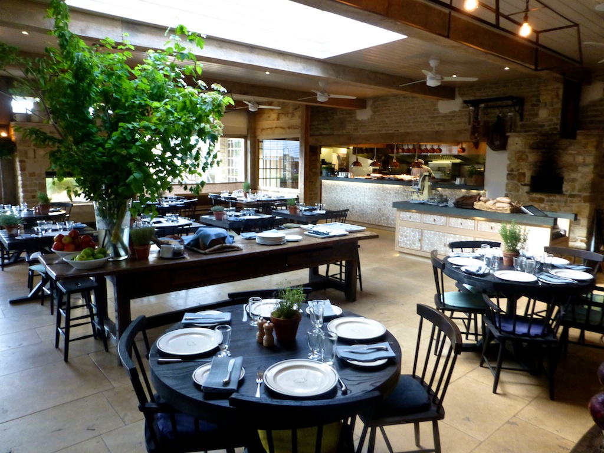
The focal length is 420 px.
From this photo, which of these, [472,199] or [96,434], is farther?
[472,199]

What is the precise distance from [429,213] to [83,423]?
19.3ft

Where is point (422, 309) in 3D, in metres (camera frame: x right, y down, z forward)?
(0.72, 0.50, 2.53)

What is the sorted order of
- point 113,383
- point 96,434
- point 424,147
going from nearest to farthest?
1. point 96,434
2. point 113,383
3. point 424,147

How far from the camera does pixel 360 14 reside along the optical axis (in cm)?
407

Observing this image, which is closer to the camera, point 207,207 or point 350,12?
point 350,12

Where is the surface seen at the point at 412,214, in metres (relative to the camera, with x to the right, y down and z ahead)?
(1.95, -0.21, 7.49)

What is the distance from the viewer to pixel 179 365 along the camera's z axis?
1.97 meters

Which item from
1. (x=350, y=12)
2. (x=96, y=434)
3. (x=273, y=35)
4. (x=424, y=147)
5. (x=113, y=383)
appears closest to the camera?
(x=96, y=434)

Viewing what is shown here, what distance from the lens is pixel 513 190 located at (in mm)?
8375

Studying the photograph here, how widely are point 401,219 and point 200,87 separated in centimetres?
531

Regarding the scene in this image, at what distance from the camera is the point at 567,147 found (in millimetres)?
7699

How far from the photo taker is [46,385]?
10.7 ft

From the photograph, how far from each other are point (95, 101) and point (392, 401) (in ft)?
8.69

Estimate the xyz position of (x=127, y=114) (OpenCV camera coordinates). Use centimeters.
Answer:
(-120, -77, 292)

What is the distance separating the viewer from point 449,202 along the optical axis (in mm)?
7477

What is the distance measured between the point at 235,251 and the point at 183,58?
173 centimetres

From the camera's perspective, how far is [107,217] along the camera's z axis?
3.29 meters

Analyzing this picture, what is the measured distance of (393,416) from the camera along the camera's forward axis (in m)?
2.10

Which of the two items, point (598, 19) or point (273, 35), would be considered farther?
point (273, 35)

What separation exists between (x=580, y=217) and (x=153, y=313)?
7.34 meters

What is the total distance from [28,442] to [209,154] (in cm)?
216

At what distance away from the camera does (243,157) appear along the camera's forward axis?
14250mm
